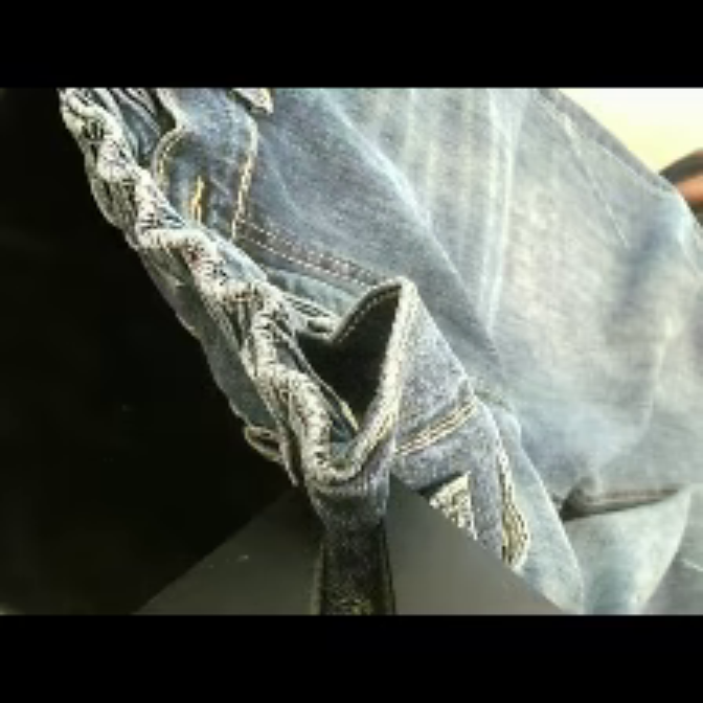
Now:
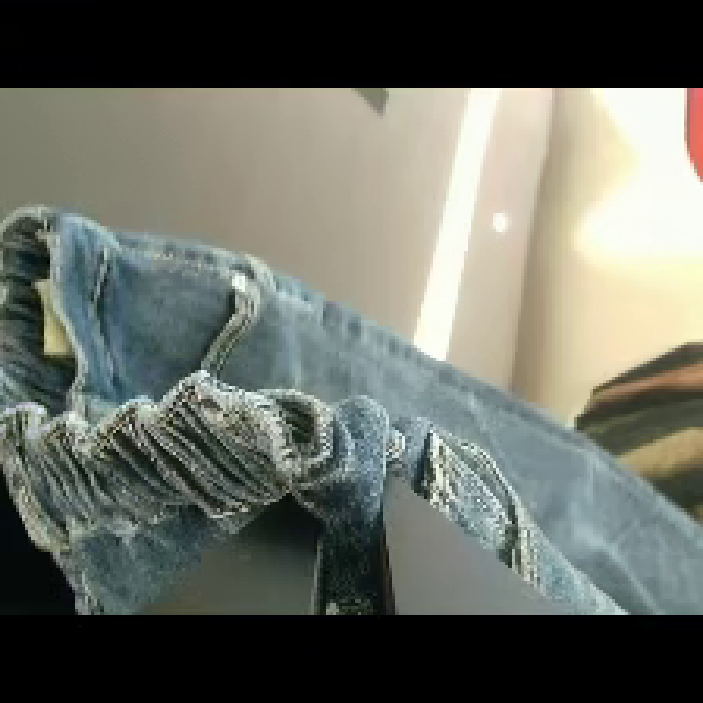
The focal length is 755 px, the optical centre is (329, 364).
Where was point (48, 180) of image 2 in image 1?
out of view
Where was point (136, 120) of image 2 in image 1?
out of view
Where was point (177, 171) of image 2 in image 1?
out of view
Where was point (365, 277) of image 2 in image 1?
out of view
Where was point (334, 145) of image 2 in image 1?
out of view
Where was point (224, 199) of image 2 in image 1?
out of view
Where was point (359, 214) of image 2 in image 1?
out of view
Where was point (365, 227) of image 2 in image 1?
out of view
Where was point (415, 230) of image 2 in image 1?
out of view
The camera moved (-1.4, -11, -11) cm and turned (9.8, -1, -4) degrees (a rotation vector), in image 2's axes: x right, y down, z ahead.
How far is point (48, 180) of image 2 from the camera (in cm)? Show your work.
Same point in image 1: out of view, so can't triangulate
Estimated depth ≈ 35.1 cm
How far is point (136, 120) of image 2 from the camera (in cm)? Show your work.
Same point in image 1: out of view, so can't triangulate
Estimated depth ≈ 38.8 cm
